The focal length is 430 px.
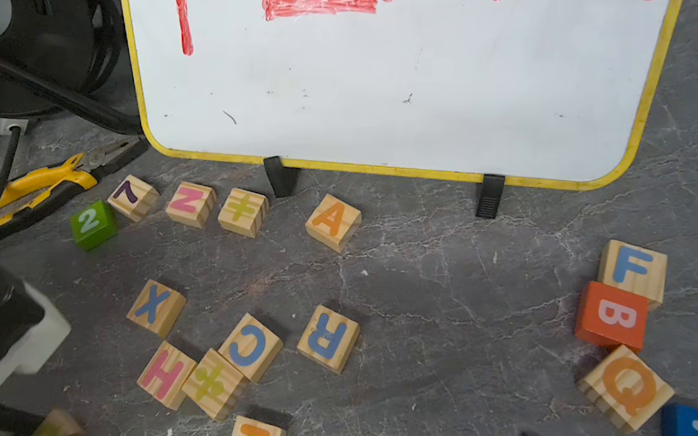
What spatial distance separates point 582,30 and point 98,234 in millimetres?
367

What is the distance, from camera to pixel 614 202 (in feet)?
1.036

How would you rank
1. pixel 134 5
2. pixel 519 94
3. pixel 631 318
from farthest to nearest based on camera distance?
1. pixel 134 5
2. pixel 519 94
3. pixel 631 318

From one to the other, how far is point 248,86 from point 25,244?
0.787 feet

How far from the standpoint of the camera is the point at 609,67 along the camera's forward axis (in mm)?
276

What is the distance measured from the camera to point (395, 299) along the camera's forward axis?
29.3cm

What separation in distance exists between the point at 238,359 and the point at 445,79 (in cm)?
21.8

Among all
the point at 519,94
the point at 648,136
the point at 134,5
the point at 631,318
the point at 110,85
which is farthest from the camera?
the point at 110,85

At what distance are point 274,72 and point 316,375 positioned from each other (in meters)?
0.201

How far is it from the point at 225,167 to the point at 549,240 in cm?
25.8

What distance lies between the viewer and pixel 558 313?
28.0 centimetres

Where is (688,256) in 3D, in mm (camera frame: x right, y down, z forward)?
(208, 23, 292)

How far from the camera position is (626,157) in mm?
290

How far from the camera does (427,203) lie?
1.082ft

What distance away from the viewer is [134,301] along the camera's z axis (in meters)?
0.310

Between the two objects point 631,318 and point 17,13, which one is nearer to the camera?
point 631,318

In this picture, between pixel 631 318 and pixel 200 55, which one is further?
pixel 200 55

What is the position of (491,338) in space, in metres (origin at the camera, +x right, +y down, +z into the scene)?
(0.085, 0.069, 0.275)

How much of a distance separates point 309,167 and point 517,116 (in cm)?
14.7

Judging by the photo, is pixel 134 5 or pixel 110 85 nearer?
pixel 134 5

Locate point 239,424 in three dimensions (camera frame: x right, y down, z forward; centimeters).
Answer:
(-6.7, 11.5, 24.7)

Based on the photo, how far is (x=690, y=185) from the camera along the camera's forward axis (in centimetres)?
31.6

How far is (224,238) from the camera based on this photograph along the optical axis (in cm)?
33.1
